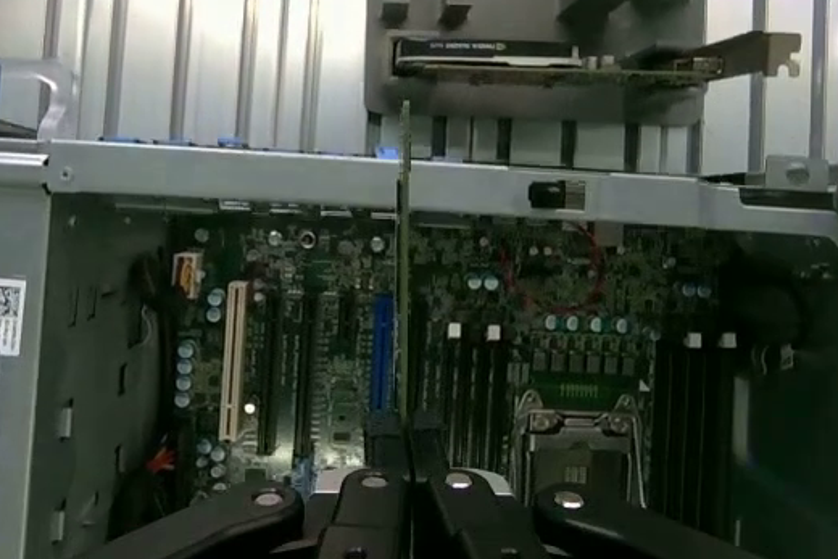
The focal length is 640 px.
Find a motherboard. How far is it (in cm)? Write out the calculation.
Location: (539, 321)
Opposite edges: (174, 354), (654, 356)
Span in pixels = √((654 - 174)² + (356 - 354)²) = 480 px
Real span ≈ 27.4 cm
Depth = focal length · real span / span in pixels = 640 · 27.4 / 480 = 36.5 cm
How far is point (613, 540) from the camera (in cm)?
9.1
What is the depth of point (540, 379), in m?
0.36
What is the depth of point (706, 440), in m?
0.36
